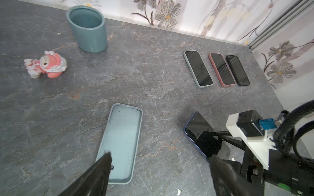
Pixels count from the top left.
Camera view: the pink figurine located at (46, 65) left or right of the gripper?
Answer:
left
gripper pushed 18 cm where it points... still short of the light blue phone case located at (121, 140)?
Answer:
no
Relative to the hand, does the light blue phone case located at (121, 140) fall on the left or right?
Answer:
left
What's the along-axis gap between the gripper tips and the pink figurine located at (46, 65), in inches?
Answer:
around 6.6 in
